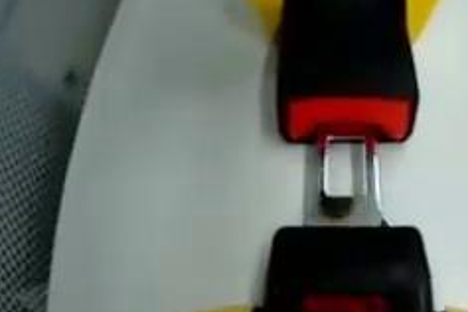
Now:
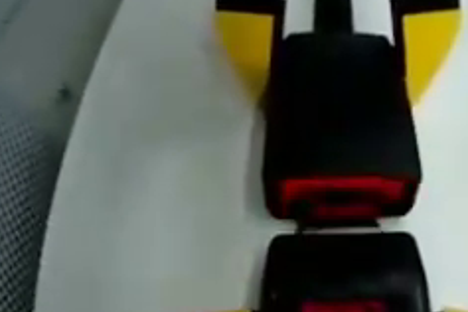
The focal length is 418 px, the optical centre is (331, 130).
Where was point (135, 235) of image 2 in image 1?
[155, 167]
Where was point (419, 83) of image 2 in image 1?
[418, 21]
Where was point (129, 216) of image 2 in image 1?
[149, 150]
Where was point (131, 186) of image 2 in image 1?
[151, 124]
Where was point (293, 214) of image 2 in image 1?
[302, 138]
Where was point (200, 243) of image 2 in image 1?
[217, 170]
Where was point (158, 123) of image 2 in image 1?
[176, 67]
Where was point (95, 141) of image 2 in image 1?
[116, 87]
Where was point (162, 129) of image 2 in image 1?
[180, 72]
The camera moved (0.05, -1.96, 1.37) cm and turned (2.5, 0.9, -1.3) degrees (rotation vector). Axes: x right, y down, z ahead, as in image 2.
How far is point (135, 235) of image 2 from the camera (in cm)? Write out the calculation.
In image 1: (155, 167)
Lens distortion: too large to triangulate
Depth ~ 14.2 cm
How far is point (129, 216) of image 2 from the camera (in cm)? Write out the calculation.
In image 1: (149, 150)
Lens distortion: too large to triangulate
Depth ~ 14.6 cm
